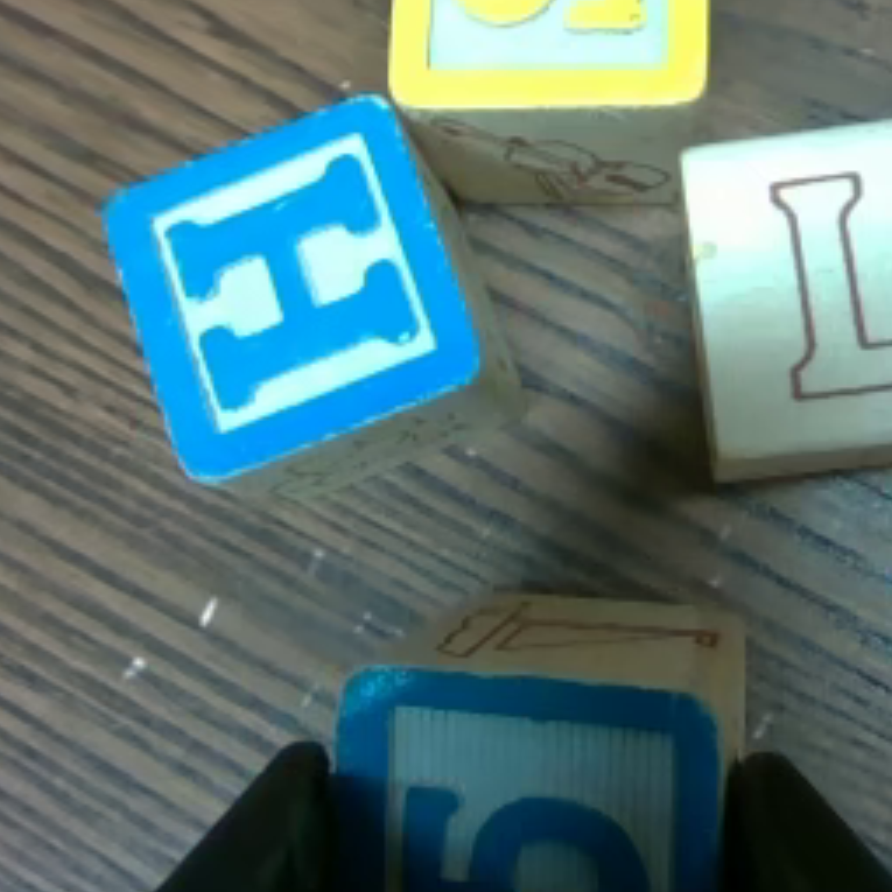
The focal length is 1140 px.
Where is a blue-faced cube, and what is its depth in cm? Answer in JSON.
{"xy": [543, 729], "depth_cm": 8.0}
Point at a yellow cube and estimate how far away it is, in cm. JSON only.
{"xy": [550, 1], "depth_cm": 10.8}
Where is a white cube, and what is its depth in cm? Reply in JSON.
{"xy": [862, 229], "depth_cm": 10.2}
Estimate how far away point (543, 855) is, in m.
0.080
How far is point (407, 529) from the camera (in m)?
0.133
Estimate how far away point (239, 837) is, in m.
0.075
